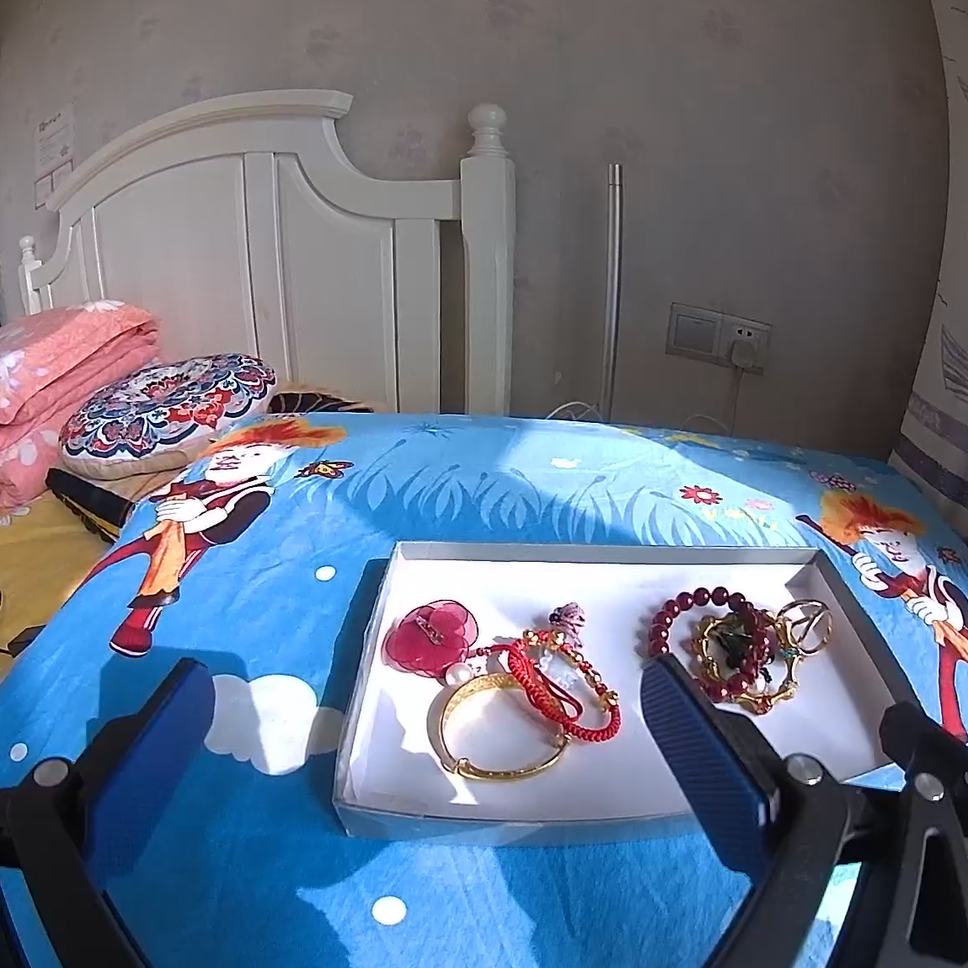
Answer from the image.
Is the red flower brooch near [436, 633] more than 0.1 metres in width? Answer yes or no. no
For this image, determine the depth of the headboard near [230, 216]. 86.5 centimetres
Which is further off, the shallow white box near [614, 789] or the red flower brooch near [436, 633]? the red flower brooch
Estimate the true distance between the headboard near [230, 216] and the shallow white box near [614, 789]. 109.8 centimetres
